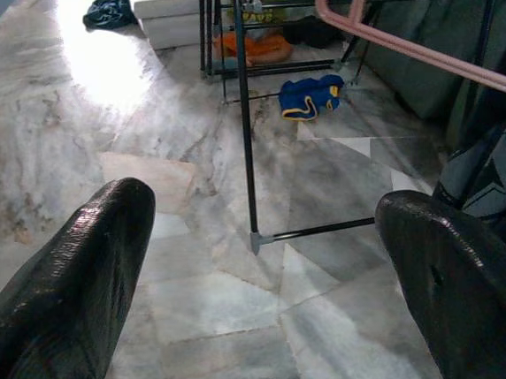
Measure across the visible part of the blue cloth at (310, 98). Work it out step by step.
Real size ≈ 21.4 cm
Endpoints: (279, 103), (338, 94)
Apparent size = √((338 − 279)² + (103 − 94)²) = 60 px
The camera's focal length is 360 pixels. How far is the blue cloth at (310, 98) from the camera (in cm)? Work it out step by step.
Depth = focal length × real size ÷ apparent size = 360 × 21.4 ÷ 60 = 128.4 cm
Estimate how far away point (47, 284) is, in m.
0.06
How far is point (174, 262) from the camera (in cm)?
88.8
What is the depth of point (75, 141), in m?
1.17
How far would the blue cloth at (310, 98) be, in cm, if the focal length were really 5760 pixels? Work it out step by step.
Depth = focal length × real size ÷ apparent size = 5760 × 21.4 ÷ 60 = 2054.4 cm
